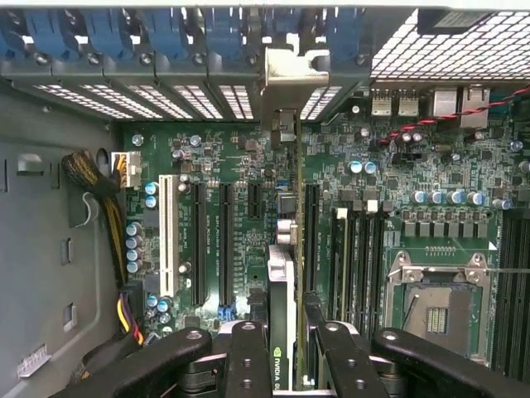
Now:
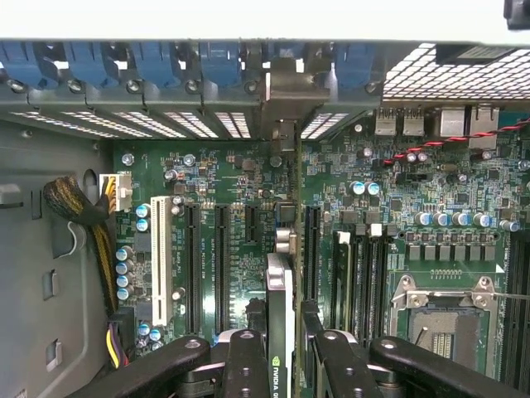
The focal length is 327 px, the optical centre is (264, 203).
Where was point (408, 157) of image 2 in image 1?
[403, 137]
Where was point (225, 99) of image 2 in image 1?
[228, 70]
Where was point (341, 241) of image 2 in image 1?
[339, 217]
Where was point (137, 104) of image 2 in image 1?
[149, 76]
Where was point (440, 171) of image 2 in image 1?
[435, 151]
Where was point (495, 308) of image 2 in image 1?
[488, 283]
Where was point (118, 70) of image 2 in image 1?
[132, 44]
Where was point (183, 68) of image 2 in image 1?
[190, 43]
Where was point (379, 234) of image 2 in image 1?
[375, 210]
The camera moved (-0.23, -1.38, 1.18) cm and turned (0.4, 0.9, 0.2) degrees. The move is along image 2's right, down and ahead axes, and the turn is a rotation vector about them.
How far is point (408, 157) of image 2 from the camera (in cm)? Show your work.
In image 1: (403, 137)
Lens distortion: small
Without the rotation = (403, 137) rotated by (-0.4, -0.9, -0.2) degrees = (397, 139)
Disparity in y = 139 − 157 = -18 px
Pixels from centre = 139 − 203 = -64 px
Depth = (focal length × move down − pixels from centre × move ahead) / disparity = (327 × (-1.38) − (-64) × 1.18) / (-18) = (-451.26 − (-75.52)) / (-18) = -375.74 / (-18) = 20.9 cm
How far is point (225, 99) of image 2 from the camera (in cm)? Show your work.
In image 1: (228, 70)
Lens distortion: small
Without the rotation = (228, 70) rotated by (-0.4, -0.9, -0.2) degrees = (222, 73)
Disparity in y = 73 − 99 = -26 px
Pixels from centre = 73 − 203 = -130 px
Depth = (focal length × move down − pixels from centre × move ahead) / disparity = (327 × (-1.38) − (-130) × 1.18) / (-26) = (-451.26 − (-153.4)) / (-26) = -297.86 / (-26) = 11.5 cm
